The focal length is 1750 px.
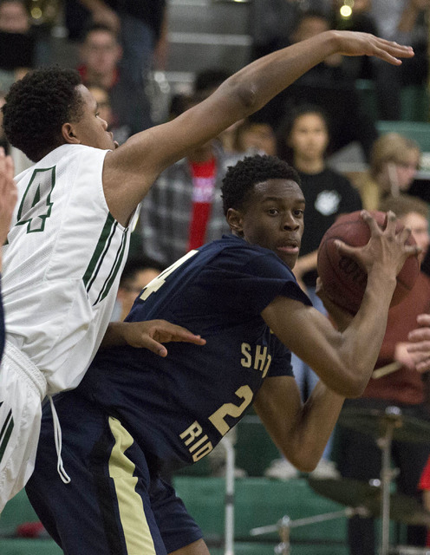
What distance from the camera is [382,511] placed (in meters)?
9.36

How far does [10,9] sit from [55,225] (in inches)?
429

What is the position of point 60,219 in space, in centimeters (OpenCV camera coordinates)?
(-44, -17, 502)

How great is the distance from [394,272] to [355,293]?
28 centimetres

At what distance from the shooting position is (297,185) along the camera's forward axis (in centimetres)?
574

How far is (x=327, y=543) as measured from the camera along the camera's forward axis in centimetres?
1110

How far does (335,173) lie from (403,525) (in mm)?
2355

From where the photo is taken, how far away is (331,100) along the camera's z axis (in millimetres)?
14168

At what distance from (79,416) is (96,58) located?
27.7ft

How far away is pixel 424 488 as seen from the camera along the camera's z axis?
30.1 feet

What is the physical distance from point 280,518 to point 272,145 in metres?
2.88

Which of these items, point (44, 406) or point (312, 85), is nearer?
point (44, 406)

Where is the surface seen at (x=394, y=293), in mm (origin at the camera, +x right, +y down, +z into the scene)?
(584, 52, 5689)

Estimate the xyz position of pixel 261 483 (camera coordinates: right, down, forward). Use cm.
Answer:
(29, 130, 1107)

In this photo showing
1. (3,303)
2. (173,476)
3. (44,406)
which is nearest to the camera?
(3,303)

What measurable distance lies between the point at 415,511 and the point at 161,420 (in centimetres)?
421

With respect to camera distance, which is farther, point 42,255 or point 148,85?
point 148,85

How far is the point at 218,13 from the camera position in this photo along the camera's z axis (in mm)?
19123

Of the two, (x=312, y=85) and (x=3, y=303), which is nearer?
(x=3, y=303)

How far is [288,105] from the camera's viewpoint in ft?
46.8

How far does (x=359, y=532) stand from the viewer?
9.90m

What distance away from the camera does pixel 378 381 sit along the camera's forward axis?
33.2ft

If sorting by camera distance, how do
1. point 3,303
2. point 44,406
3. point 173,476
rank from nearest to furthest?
point 3,303 → point 44,406 → point 173,476
